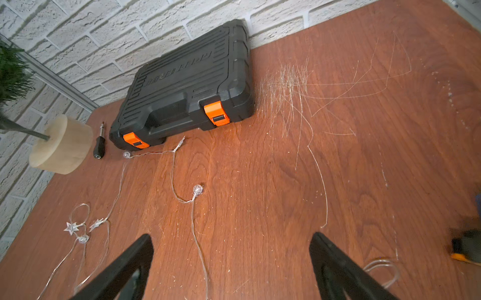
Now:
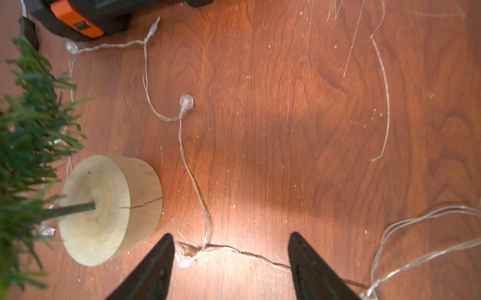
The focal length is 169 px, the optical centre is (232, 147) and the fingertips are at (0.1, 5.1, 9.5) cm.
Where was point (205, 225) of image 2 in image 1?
[207, 290]
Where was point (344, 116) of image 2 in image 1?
[299, 196]
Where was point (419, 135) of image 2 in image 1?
[347, 207]
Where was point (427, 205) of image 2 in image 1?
[363, 261]
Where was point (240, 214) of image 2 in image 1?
[233, 278]
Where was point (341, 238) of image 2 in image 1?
[308, 294]
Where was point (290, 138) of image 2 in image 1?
[266, 213]
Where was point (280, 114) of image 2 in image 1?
[258, 196]
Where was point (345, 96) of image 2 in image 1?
[298, 183]
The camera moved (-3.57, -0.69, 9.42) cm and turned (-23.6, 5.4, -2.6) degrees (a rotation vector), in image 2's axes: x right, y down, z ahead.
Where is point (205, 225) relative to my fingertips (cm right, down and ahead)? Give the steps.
Same point in image 1: (207, 290)
Lens distortion: small, but non-square pixels can throw off triangulation
Estimated depth: about 18.7 cm
Right of the camera: about -2.9 cm
Down from the camera: about 8.1 cm
Offset = (right, down, depth) - fingertips = (-2.9, 8.1, 18.7) - (0.1, 5.1, 9.5) = (-3.0, 3.0, 9.2) cm
Between the fingers? no
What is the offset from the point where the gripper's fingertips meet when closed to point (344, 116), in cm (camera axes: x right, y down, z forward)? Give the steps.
Same point in image 1: (299, 196)
Lens distortion: small
Without the rotation = (299, 196) rotated by (23.6, -5.4, 2.6) degrees = (279, 127)
Disparity in x = 279 - 344 = -65 px
Pixels from centre = 279 - 232 = 47 px
Depth = (focal length * move right - pixels from centre * move ahead) / disparity = (169 * (-3.57) - 47 * 9.42) / (-65) = (-603.33 - 442.74) / (-65) = -1046.07 / (-65) = 16.1 cm
Right of the camera: about 10.7 cm
Down from the camera: about -2.8 cm
Offset = (right, down, depth) - fingertips = (10.7, -2.8, 16.1) - (0.1, 5.1, 9.5) = (10.6, -7.9, 6.6) cm
Between the fingers? no
